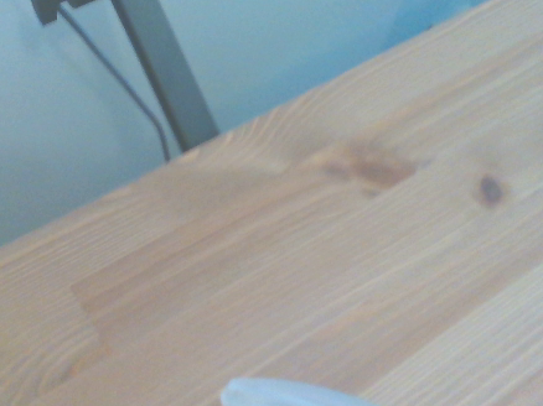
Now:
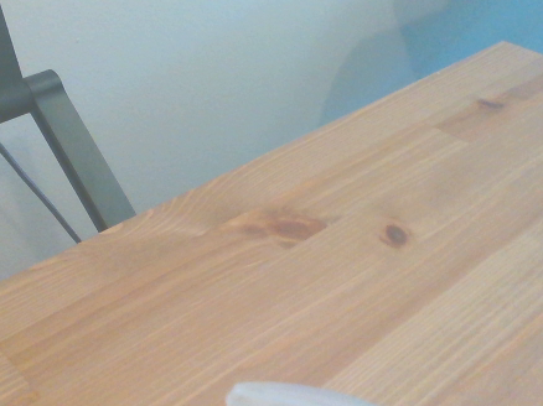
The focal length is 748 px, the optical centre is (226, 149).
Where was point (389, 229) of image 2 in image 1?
[484, 182]
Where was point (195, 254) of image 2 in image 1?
[271, 195]
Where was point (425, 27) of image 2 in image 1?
out of view
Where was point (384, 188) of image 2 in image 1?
[485, 125]
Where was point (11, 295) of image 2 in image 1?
[86, 228]
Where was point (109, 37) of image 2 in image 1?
out of view
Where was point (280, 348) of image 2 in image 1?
[351, 321]
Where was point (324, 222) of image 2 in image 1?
[412, 165]
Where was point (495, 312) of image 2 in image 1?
out of view
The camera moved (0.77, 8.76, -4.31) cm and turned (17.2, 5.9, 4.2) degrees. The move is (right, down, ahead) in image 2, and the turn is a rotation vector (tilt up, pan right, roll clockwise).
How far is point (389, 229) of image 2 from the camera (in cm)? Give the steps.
In image 1: (484, 182)
Lens distortion: small
Corrected for the turn = (484, 182) rotated by (-17.2, -5.9, -4.2) degrees = (422, 395)
Disparity in y = 395 - 229 = 166 px
Pixels from centre = 395 - 149 = 246 px
Depth = (focal length * move down - pixels from centre * move ahead) / disparity = (748 * 8.76 - 246 * (-4.31)) / 166 = (6552.48 - (-1060.26)) / 166 = 7612.74 / 166 = 45.9 cm
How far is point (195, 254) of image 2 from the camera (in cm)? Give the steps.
In image 1: (271, 195)
Lens distortion: small
Corrected for the turn = (271, 195) rotated by (-17.2, -5.9, -4.2) degrees = (206, 431)
Disparity in y = 431 - 254 = 177 px
Pixels from centre = 431 - 149 = 282 px
Depth = (focal length * move down - pixels from centre * move ahead) / disparity = (748 * 8.76 - 282 * (-4.31)) / 177 = (6552.48 - (-1215.42)) / 177 = 7767.9 / 177 = 43.9 cm
